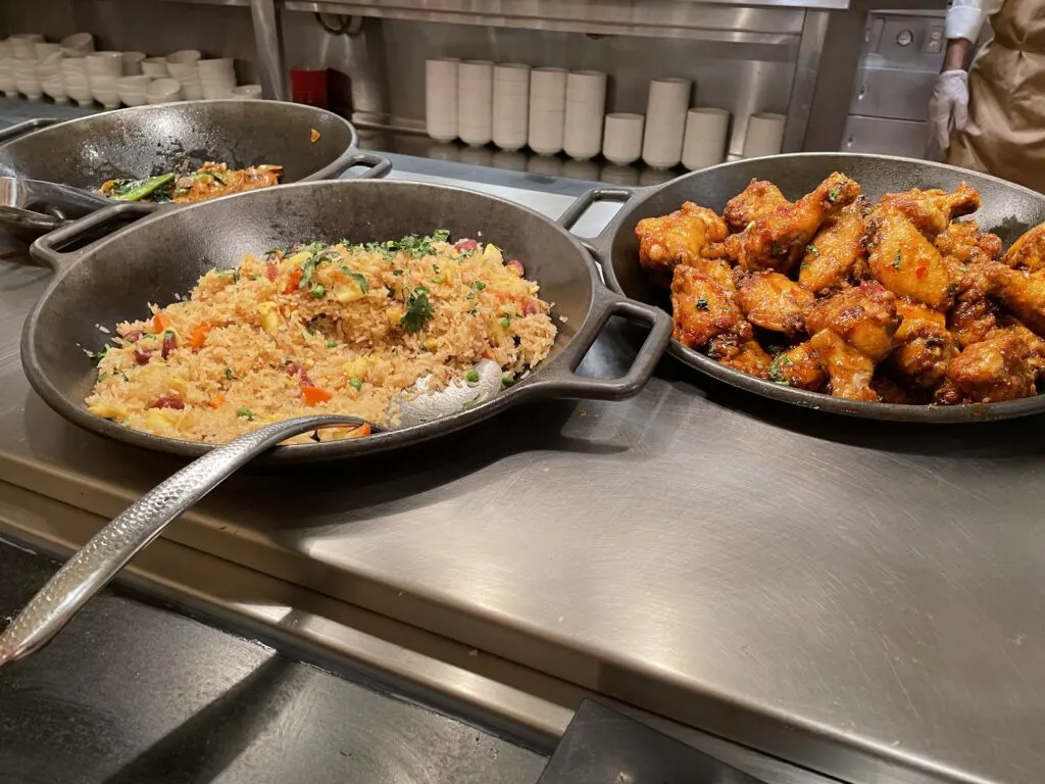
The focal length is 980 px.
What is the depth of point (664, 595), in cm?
52.6
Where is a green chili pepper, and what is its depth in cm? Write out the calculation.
Position in the image: (140, 187)
Edges: (109, 197), (173, 177)
Size in pixels = √((173 − 109)² + (197 − 177)²) = 67 px
True size ≈ 6.1 cm
Distance = focal length × true size ÷ size in pixels = 980 × 6.1 ÷ 67 = 89.2 cm
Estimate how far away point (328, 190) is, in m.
0.752
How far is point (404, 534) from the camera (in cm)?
55.5
